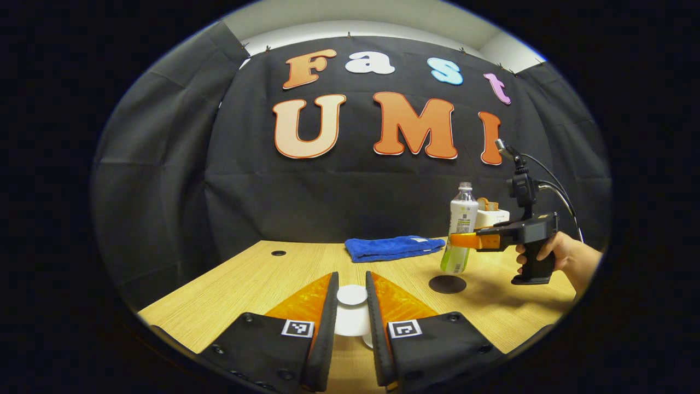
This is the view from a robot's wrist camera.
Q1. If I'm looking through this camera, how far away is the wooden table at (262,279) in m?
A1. 0.387 m.

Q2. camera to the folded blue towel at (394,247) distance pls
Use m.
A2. 0.593 m.

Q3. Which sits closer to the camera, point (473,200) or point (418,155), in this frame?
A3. Point (473,200).

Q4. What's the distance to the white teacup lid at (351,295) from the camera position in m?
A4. 0.107 m.

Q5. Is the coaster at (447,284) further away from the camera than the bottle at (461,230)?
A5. Yes.

